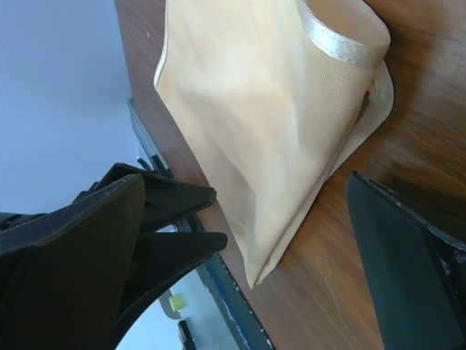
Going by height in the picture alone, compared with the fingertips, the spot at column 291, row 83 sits higher.
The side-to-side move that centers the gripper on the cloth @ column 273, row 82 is 0.6 in right.
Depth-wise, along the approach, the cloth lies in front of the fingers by 2.9 in.
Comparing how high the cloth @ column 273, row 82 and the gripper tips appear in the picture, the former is higher.
